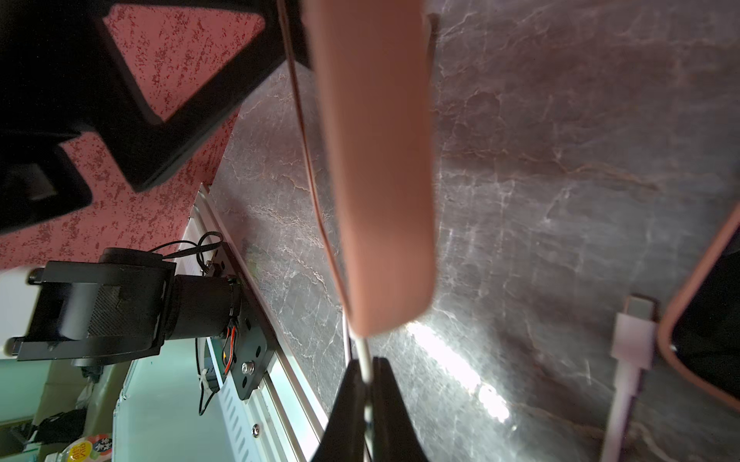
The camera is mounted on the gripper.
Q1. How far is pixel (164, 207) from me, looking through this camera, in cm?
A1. 50.4 cm.

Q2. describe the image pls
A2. A blurry salmon-pink object is close to the camera above a grey marbled surface, with a white cable connector and a dark pink-edged item at the right, and black robot parts at the left.

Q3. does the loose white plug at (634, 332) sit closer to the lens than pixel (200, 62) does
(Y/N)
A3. Y.

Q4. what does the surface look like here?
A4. Grey, marbled and slightly shiny

